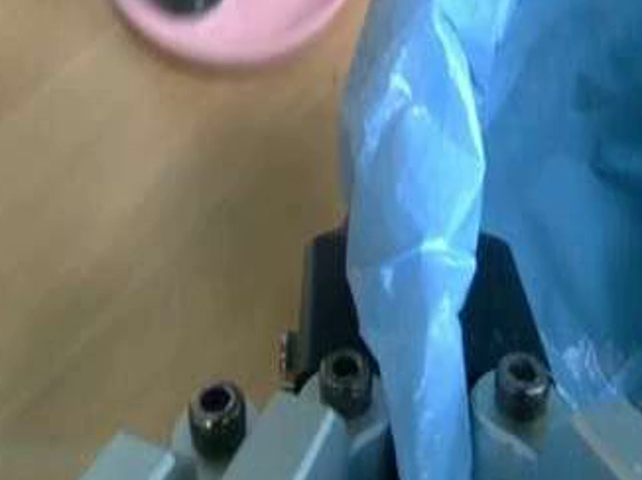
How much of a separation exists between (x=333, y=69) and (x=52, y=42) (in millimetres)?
222

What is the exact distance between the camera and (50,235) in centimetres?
45.4

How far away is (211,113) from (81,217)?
0.362 feet

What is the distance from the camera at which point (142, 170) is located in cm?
47.4

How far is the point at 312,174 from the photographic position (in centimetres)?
47.9

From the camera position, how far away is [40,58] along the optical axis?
501 mm

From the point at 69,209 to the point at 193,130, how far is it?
9.8 centimetres

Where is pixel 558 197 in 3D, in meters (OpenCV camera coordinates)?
(0.093, -0.012, 0.245)

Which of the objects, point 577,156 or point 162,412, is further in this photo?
point 162,412

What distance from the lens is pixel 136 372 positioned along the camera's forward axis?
0.426 m

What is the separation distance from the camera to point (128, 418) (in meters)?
0.416

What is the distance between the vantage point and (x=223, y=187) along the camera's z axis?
0.472m

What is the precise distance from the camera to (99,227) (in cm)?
45.7

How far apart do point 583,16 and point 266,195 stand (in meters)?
0.304

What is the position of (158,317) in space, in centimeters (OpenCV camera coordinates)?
(-10.9, 3.9, 43.8)

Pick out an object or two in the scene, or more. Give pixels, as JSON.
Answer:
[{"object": "blue liner", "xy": [432, 333]}]

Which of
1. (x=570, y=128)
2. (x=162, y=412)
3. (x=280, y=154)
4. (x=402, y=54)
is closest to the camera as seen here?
(x=402, y=54)

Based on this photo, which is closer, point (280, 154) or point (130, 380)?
point (130, 380)
